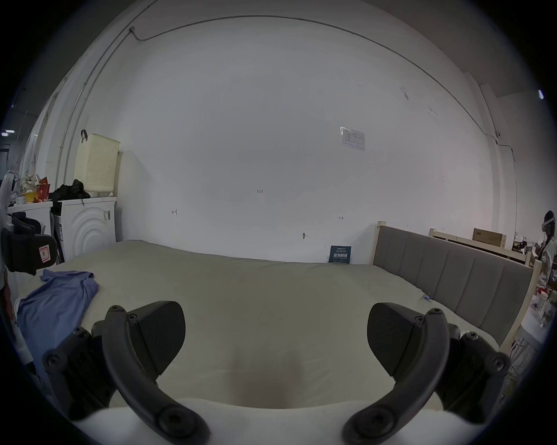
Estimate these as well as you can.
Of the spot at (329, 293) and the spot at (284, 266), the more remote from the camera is the spot at (284, 266).
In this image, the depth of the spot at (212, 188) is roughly 1085 mm.
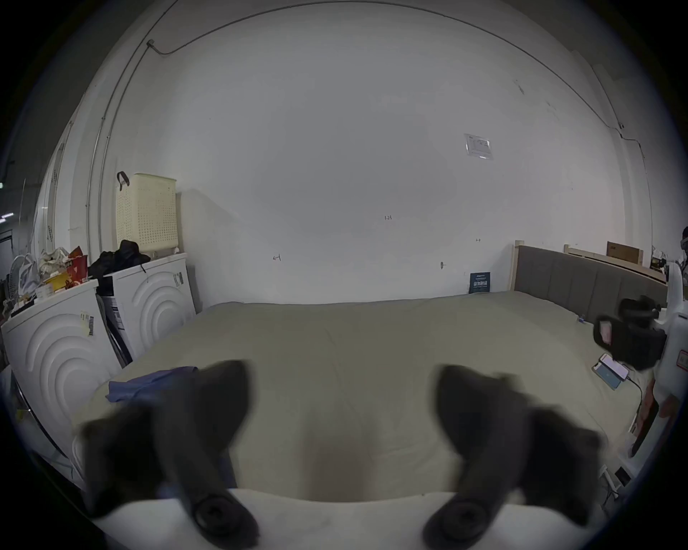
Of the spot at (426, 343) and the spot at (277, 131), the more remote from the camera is the spot at (277, 131).
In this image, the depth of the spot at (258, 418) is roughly 365 mm.
